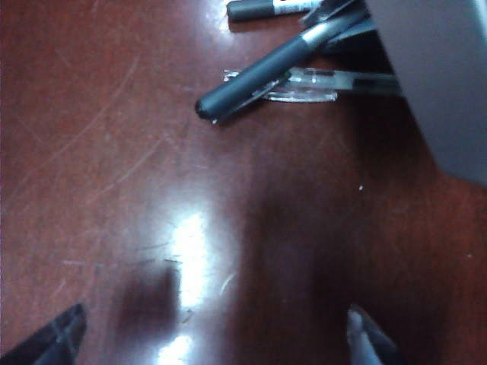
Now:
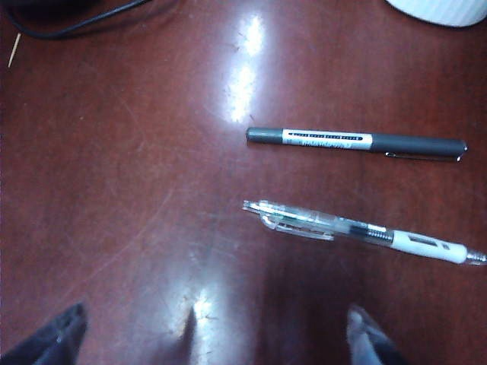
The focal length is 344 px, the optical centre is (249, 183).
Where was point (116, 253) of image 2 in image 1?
[77, 134]
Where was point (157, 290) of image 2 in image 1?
[128, 173]
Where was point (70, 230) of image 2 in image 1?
[20, 109]
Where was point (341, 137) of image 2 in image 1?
out of view
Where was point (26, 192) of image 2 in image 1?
out of view
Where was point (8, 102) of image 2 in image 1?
out of view
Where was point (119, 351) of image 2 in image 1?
[90, 239]
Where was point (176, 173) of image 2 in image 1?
[140, 38]
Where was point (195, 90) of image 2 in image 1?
out of view
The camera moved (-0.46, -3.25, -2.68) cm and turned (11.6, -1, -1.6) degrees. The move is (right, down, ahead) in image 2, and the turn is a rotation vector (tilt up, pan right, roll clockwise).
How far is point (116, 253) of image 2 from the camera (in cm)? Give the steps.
In image 1: (77, 134)
Lens distortion: small
Without the rotation = (77, 134) rotated by (-11.6, 1, 1.6) degrees = (86, 199)
Disparity in y = 199 - 253 = -54 px
Pixels from centre = 199 - 183 = 16 px
Depth = (focal length * move down - pixels from centre * move ahead) / disparity = (344 * (-3.25) - 16 * (-2.68)) / (-54) = (-1118 - (-42.88)) / (-54) = -1075.12 / (-54) = 19.9 cm
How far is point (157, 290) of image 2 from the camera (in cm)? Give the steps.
In image 1: (128, 173)
Lens distortion: small
Without the rotation = (128, 173) rotated by (-11.6, 1, 1.6) degrees = (132, 240)
Disparity in y = 240 - 290 = -50 px
Pixels from centre = 240 - 183 = 57 px
Depth = (focal length * move down - pixels from centre * move ahead) / disparity = (344 * (-3.25) - 57 * (-2.68)) / (-50) = (-1118 - (-152.76)) / (-50) = -965.24 / (-50) = 19.3 cm
